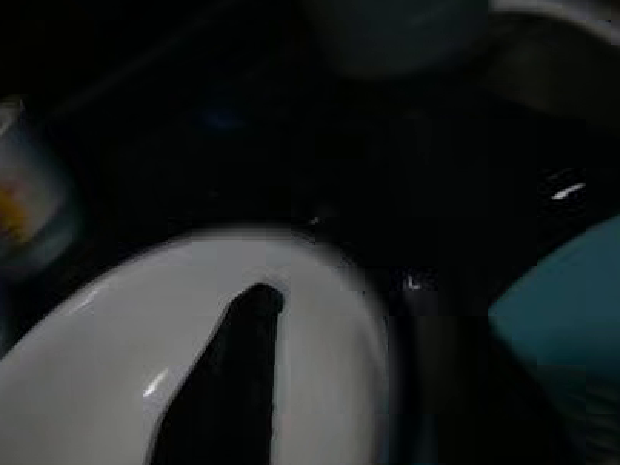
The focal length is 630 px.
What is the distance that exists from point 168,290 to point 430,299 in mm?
162

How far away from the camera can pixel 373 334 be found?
0.569 ft

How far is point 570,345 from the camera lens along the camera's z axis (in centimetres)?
18.9

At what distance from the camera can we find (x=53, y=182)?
35.9 cm

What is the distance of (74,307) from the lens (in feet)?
0.784

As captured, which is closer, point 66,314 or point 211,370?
point 211,370

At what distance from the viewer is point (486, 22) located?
354 millimetres

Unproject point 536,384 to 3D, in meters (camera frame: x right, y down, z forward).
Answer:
(0.029, 0.019, 0.083)

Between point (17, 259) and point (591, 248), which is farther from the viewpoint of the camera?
point (17, 259)

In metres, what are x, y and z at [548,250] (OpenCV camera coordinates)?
(0.086, 0.006, 0.230)

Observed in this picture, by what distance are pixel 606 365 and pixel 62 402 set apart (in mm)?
186

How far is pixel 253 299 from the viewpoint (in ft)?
0.321

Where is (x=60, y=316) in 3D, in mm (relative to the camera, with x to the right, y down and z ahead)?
(-94, 32, 238)

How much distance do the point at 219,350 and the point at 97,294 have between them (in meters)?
0.168

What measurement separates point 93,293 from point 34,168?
139 millimetres

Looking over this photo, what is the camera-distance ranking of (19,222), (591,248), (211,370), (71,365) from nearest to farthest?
(211,370) < (591,248) < (71,365) < (19,222)

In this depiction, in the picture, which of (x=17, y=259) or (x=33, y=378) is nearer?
(x=33, y=378)

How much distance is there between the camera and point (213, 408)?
0.076 metres

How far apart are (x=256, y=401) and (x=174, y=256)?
0.514 ft

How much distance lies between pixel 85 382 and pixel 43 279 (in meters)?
0.124

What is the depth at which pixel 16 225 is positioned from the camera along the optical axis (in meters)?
0.344

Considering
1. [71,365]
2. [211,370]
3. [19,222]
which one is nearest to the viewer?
[211,370]

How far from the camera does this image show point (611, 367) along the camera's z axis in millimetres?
187
